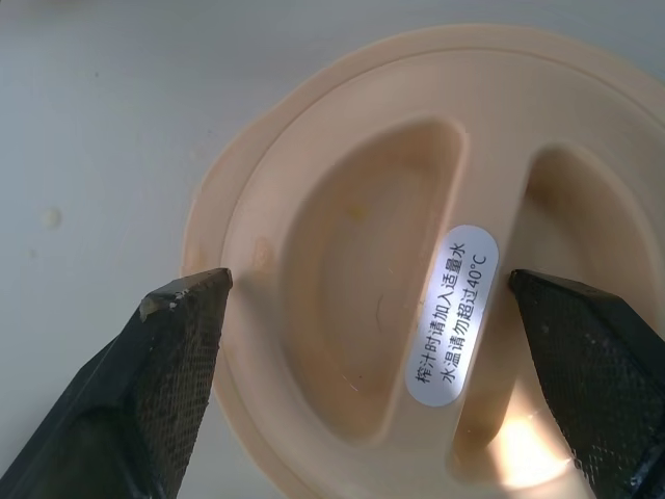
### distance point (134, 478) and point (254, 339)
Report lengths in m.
Roughly 0.047 meters in a straight line.

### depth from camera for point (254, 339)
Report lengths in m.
Close to 0.104 meters.

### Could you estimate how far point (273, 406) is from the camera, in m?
Its depth is about 0.102 meters.

